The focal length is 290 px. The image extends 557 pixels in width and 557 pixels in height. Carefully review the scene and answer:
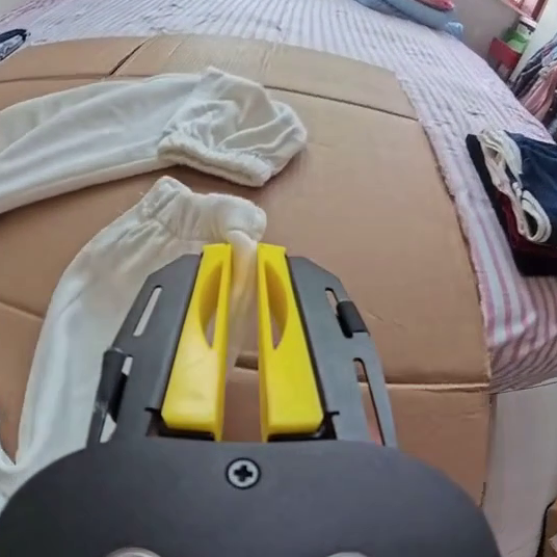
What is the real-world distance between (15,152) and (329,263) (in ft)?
1.682

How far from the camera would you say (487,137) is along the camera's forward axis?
1.642 ft

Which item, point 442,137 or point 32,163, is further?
point 442,137

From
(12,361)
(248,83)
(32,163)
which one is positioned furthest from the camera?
(248,83)

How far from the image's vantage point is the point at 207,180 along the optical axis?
1.228 feet

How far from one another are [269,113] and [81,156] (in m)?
0.293

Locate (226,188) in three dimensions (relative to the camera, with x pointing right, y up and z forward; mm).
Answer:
(-69, 120, 372)

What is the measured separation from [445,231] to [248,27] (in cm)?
89.4

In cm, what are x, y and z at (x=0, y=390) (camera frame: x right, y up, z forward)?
(-29.1, -13.2, 20.9)

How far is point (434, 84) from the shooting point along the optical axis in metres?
0.738

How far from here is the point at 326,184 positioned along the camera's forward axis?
0.410 metres

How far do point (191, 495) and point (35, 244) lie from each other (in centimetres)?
38.6

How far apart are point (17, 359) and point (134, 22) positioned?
44.26 inches

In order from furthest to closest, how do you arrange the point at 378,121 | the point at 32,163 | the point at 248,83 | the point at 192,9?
1. the point at 192,9
2. the point at 378,121
3. the point at 248,83
4. the point at 32,163

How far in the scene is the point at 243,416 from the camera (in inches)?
9.94

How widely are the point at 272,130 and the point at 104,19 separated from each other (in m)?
1.059

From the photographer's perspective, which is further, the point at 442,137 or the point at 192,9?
the point at 192,9

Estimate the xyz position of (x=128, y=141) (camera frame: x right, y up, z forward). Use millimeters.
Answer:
(-221, 201, 363)

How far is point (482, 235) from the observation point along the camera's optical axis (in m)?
0.450

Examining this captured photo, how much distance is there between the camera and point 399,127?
1.712 feet

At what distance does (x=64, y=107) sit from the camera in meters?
0.373

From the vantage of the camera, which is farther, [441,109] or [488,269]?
[441,109]

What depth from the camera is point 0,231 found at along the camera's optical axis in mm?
279
